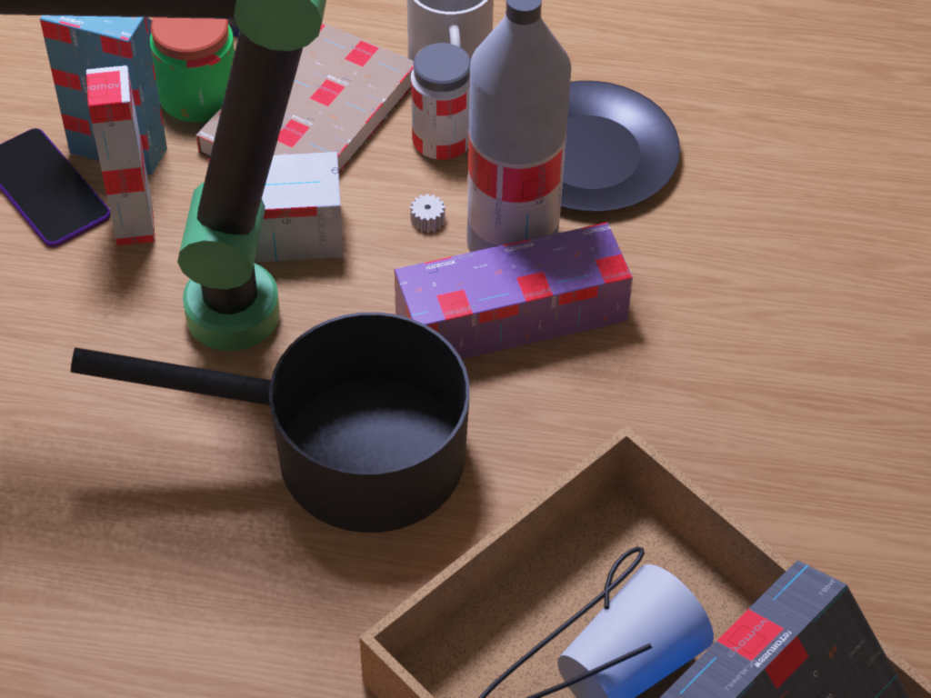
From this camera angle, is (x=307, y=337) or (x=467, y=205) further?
(x=467, y=205)

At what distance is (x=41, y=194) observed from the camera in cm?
185.5

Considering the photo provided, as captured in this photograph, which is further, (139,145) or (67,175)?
(67,175)

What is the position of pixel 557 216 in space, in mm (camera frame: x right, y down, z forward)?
(87, -124, 1785)

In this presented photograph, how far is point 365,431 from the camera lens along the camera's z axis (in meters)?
1.695

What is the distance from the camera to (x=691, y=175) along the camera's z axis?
6.204ft

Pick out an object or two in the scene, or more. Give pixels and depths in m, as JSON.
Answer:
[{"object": "box", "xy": [121, 154], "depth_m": 1.729}, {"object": "phone", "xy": [48, 189], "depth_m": 1.859}]

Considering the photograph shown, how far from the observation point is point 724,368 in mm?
1747

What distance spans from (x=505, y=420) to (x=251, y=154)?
0.342 meters

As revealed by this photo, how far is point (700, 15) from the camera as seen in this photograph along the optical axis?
2030 millimetres

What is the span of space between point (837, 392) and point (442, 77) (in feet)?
1.559

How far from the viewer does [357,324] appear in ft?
5.471

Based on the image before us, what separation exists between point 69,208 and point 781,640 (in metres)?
0.859

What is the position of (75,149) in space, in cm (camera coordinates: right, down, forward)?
(-38.7, -19.8, 189.0)

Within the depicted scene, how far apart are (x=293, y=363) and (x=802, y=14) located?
2.413 ft

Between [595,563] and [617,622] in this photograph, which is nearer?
[617,622]

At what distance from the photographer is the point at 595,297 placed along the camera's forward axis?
68.27 inches

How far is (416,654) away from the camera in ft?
5.126
